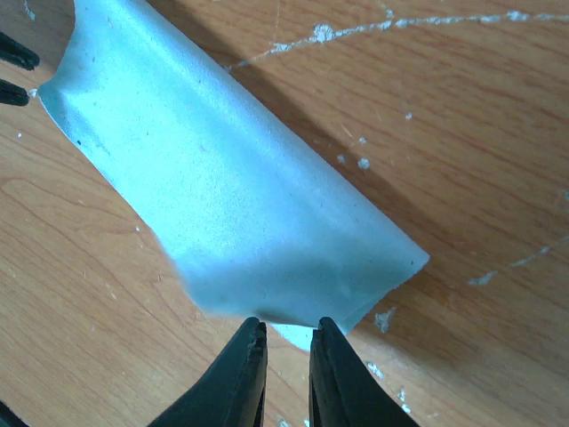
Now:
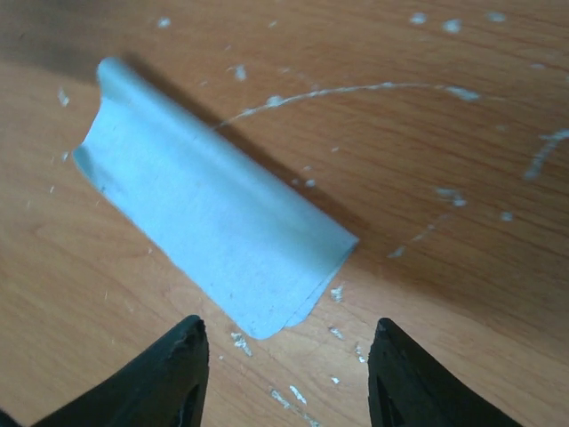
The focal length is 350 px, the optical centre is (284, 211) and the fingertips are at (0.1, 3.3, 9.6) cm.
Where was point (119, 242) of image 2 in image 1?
[100, 212]
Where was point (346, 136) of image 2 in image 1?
[429, 97]
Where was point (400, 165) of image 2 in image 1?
[511, 150]
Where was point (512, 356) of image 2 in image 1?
out of view
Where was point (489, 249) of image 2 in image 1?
out of view
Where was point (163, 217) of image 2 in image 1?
[154, 187]
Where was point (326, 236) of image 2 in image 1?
[382, 248]
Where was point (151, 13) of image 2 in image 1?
out of view
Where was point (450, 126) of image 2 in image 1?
out of view
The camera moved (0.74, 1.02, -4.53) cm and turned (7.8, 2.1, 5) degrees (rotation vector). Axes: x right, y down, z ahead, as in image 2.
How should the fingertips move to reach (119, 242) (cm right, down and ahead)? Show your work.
Match in image 1: (100, 212)
Lens distortion: small
Corrected for the turn = (100, 212) rotated by (-7.8, -2.1, -5) degrees = (84, 278)
Parallax in y = 278 - 242 = 36 px
Pixels from centre = 278 - 211 = 67 px
Depth = (focal length * move down - pixels from centre * move ahead) / parallax = (350 * 1.02 - 67 * (-4.53)) / 36 = (357 - (-303.51)) / 36 = 660.51 / 36 = 18.3 cm
Right of the camera = (x - centre x) * depth / focal length = (119 - 284) * 18.3 / 350 = -8.6 cm
Down from the camera = (y - centre y) * depth / focal length = (242 - 211) * 18.3 / 350 = 1.6 cm
From the fingertips = (right, down, depth) - fingertips = (-8.6, 1.6, 18.3) - (0.1, 3.3, 9.6) = (-8.7, -1.7, 8.7) cm
Between the fingers? no
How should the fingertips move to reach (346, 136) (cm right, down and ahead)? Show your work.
Match in image 1: (429, 97)
Lens distortion: small
Corrected for the turn = (429, 97) rotated by (-7.8, -2.1, -5) degrees = (401, 138)
Parallax in x = 401 - 346 = 55 px
Pixels from centre = 401 - 284 = 117 px
Depth = (focal length * move right - pixels from centre * move ahead) / parallax = (350 * 0.74 - 117 * (-4.53)) / 55 = (259 - (-530.01)) / 55 = 789.01 / 55 = 14.3 cm
Right of the camera = (x - centre x) * depth / focal length = (346 - 284) * 14.3 / 350 = 2.5 cm
Down from the camera = (y - centre y) * depth / focal length = (136 - 211) * 14.3 / 350 = -3.1 cm
From the fingertips = (right, down, depth) - fingertips = (2.5, -3.1, 14.3) - (0.1, 3.3, 9.6) = (2.4, -6.4, 4.7) cm
Between the fingers? no
